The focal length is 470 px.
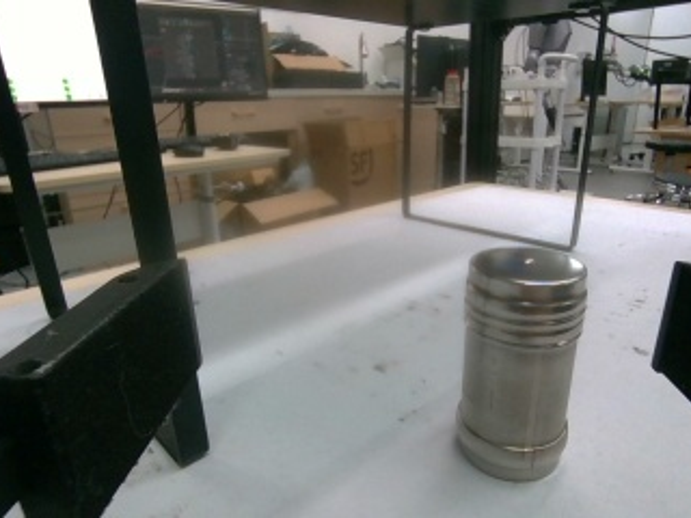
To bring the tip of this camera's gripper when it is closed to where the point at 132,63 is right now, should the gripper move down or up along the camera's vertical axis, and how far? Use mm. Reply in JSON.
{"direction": "up", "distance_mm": 62}

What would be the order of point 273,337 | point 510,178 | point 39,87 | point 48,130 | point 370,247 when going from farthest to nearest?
point 510,178
point 48,130
point 39,87
point 370,247
point 273,337

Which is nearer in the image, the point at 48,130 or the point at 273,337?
the point at 273,337

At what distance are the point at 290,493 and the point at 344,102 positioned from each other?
305.9cm

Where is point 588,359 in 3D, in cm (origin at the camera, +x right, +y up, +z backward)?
(13.1, -5.4, -24.3)

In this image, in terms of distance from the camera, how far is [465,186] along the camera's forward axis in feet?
2.331

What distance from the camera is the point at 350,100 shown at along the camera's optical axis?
3.052m

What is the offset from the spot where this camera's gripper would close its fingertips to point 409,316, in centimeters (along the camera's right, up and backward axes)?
(2.3, -3.0, -18.9)

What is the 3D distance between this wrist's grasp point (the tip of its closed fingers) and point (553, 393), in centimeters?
8.2

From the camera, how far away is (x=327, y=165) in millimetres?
2807

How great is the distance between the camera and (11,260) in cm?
221.7

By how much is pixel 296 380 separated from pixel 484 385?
10.5 cm

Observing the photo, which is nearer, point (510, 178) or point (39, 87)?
point (39, 87)

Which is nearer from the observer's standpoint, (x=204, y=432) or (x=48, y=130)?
(x=204, y=432)

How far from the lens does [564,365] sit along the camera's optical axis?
0.511ft

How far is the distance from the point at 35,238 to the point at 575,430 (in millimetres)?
317

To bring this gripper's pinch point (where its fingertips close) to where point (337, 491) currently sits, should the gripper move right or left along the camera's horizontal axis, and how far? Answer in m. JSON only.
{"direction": "left", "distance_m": 0.021}

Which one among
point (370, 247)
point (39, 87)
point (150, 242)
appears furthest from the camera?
point (39, 87)

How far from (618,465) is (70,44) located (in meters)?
1.664

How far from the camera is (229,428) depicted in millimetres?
206

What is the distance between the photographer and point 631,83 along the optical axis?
197.51 inches

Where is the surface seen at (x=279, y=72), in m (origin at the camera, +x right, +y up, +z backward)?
(-0.396, 1.137, -2.869)

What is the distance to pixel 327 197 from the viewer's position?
2675 mm

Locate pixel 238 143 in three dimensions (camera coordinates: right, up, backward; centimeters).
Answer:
(-37.2, 40.6, -166.7)

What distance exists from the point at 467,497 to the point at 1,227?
100.27 inches

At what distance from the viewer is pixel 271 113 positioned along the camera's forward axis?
8.970 feet

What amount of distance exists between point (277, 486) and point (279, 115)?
9.118ft
